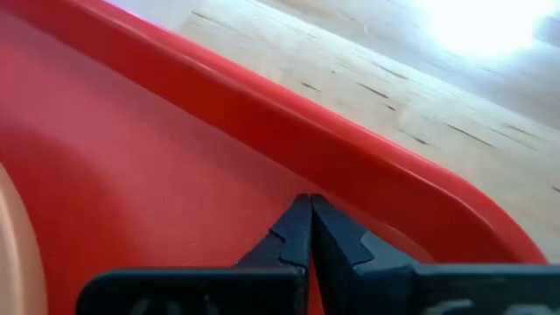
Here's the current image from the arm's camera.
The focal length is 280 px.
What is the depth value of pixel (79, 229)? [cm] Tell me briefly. Looking through the camera, pixel (79, 229) is about 10.9 cm away.
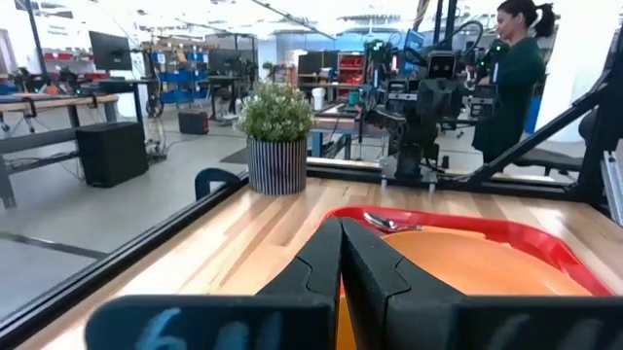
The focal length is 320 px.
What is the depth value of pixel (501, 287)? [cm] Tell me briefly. Looking through the camera, pixel (501, 287) is about 36.3 cm away.
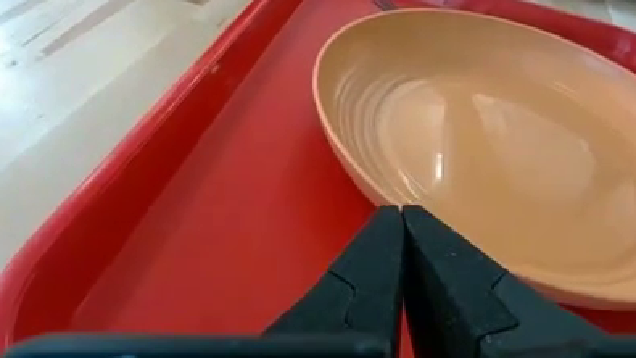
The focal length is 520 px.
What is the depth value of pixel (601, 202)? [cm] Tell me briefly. Looking through the camera, pixel (601, 202) is about 27.6 cm away.
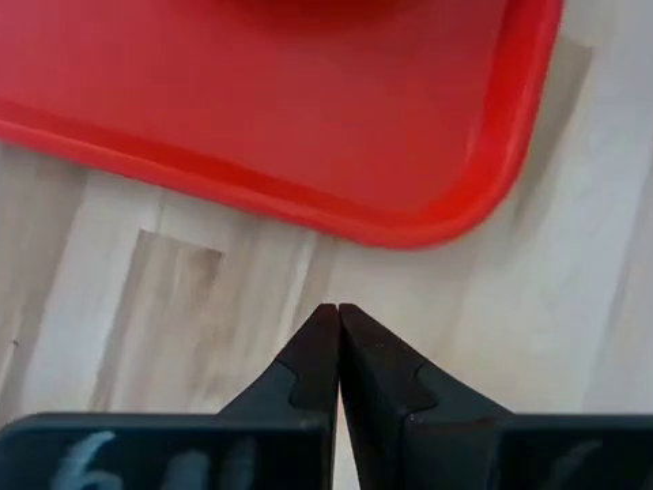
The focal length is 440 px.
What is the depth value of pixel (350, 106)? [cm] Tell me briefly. Looking through the camera, pixel (350, 106) is about 22.3 cm away.
